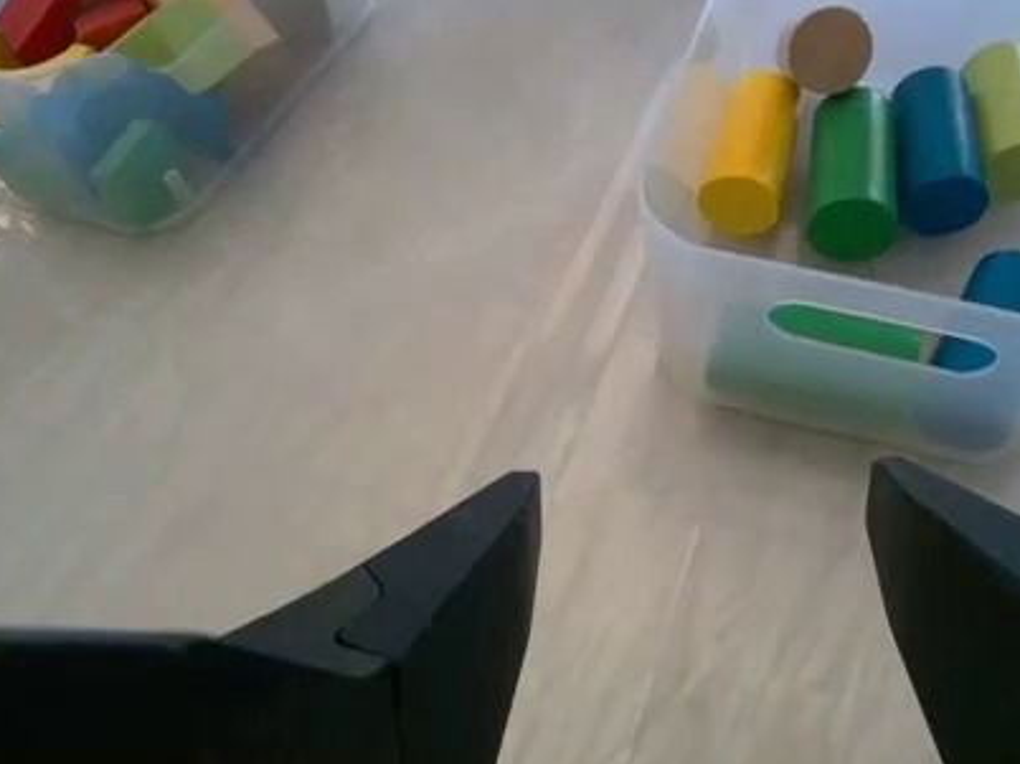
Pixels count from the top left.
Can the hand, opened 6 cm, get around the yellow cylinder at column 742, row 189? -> Yep.
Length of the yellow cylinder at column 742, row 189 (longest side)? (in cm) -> ~6.5 cm.
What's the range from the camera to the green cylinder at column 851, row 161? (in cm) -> ~28.1 cm.
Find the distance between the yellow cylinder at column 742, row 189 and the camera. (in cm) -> ~28.5 cm.
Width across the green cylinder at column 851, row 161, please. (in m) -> ~0.028 m.
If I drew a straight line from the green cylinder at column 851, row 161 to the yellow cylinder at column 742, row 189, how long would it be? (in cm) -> ~3.8 cm.
